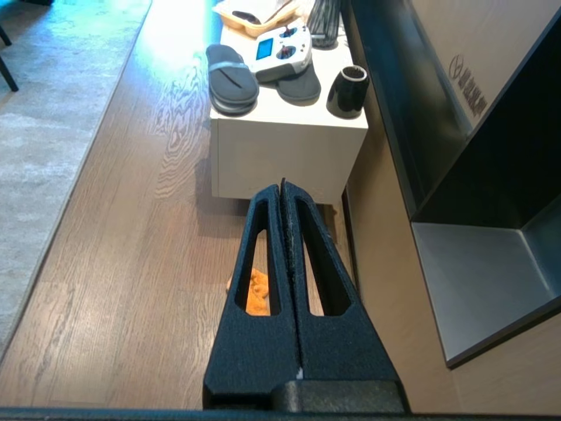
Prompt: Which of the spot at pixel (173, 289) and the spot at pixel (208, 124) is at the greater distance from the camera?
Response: The spot at pixel (208, 124).

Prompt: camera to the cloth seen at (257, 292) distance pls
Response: 105.8 cm.

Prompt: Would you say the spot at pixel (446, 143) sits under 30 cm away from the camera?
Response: Nope.

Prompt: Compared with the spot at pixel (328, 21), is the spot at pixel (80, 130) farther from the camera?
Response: Yep.

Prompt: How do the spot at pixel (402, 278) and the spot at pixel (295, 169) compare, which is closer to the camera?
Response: The spot at pixel (402, 278).

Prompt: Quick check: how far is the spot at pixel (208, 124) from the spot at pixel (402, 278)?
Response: 99.4 cm.

